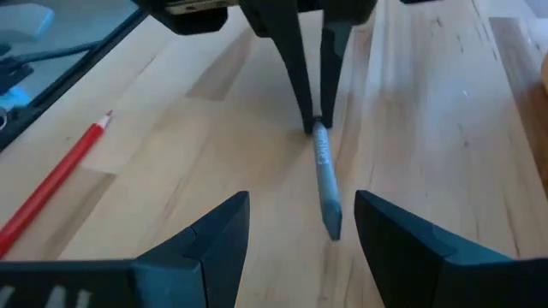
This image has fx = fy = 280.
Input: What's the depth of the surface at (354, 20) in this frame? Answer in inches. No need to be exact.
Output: About 5in from the camera.
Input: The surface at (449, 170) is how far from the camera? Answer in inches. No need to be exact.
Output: It's 6in away.
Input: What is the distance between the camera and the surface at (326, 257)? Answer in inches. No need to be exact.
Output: Around 5in.
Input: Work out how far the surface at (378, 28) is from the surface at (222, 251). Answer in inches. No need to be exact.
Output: Estimated: 9in.
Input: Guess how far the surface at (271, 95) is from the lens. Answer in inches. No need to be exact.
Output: I'd estimate 7in.
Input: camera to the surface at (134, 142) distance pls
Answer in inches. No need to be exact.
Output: It's 7in away.
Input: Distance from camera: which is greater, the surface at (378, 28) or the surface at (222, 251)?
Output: The surface at (378, 28) is further.
